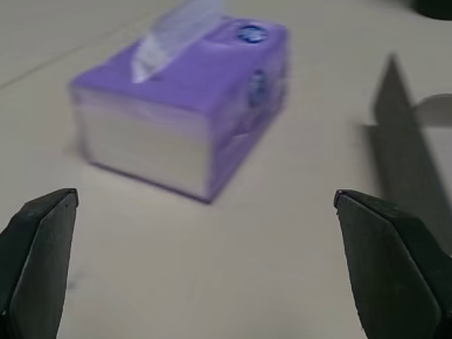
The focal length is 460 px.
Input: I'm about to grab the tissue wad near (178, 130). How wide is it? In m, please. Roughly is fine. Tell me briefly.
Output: From the image, the width of the tissue wad near (178, 130) is estimated at 0.09 meters.
